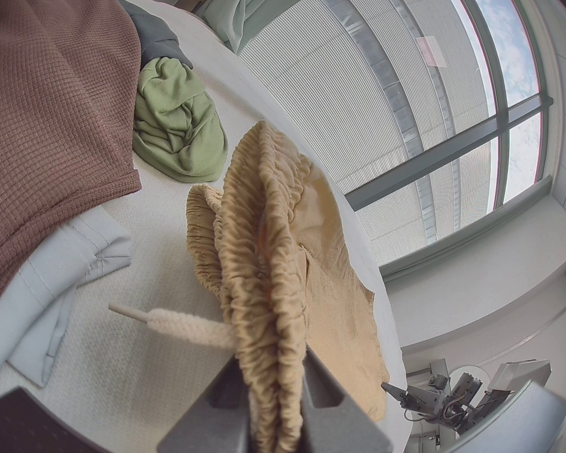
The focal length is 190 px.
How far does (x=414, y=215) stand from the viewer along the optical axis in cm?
151.4

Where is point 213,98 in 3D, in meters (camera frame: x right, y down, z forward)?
(-0.106, -0.207, 0.252)

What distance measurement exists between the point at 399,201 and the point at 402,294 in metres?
1.02

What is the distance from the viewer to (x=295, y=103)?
3.205 feet

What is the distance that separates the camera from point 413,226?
1.60 metres

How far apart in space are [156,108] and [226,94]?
24.1 centimetres

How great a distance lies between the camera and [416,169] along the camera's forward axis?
120.3 cm

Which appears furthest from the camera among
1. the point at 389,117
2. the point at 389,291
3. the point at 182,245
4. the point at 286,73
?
the point at 389,291

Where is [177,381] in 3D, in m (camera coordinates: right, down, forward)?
(-0.055, 0.082, 0.069)

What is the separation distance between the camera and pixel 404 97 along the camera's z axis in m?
0.94

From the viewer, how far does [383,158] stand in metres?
1.25

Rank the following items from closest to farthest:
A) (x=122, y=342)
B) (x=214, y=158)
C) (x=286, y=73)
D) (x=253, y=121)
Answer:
1. (x=122, y=342)
2. (x=214, y=158)
3. (x=253, y=121)
4. (x=286, y=73)

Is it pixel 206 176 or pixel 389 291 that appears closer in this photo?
pixel 206 176

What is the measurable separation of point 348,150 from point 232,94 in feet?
3.54

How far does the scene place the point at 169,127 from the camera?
0.12m

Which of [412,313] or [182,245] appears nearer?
[182,245]

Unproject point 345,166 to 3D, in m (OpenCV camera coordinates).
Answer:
(0.458, -0.437, 1.295)

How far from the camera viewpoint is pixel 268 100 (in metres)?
0.66

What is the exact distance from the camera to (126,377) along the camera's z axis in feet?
0.17

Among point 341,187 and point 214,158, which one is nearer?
point 214,158

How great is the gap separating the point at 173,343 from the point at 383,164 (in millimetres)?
1555

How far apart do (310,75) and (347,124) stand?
0.38 metres

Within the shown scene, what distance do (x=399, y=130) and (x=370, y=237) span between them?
0.99 metres
